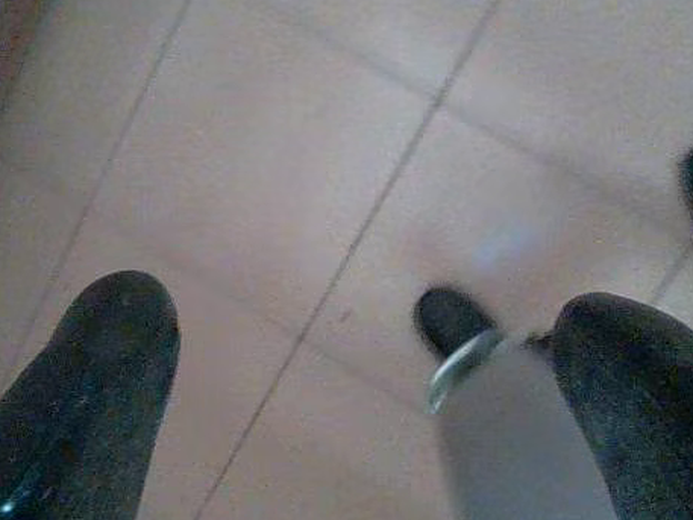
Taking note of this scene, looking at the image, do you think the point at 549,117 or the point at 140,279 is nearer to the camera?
the point at 140,279

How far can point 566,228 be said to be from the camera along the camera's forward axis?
0.626m

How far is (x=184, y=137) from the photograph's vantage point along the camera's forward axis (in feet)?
2.260

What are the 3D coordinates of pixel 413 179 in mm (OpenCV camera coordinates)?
(69, -83, 650)

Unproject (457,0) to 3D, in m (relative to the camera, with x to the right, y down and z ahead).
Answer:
(0.110, -0.257, 0.629)

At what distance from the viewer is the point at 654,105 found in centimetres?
60.4

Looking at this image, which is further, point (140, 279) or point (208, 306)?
point (208, 306)

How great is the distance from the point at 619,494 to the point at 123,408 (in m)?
0.068

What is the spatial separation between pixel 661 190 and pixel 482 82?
0.202 meters

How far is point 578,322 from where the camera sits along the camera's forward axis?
3.88 inches

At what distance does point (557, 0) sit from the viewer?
613 millimetres

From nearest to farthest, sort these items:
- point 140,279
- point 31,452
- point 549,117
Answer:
point 31,452 < point 140,279 < point 549,117

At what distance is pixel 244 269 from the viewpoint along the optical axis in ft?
2.270

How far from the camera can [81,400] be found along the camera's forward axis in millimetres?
67

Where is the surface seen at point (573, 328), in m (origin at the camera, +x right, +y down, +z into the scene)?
(0.036, 0.011, 0.099)

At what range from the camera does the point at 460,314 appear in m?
0.615

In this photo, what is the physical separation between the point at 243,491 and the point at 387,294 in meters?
0.296

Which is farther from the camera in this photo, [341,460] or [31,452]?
[341,460]

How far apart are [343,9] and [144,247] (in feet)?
1.116

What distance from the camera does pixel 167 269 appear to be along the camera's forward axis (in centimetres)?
70.6

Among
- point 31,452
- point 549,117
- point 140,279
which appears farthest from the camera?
point 549,117

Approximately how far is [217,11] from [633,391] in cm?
68.1

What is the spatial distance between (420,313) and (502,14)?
0.308 metres
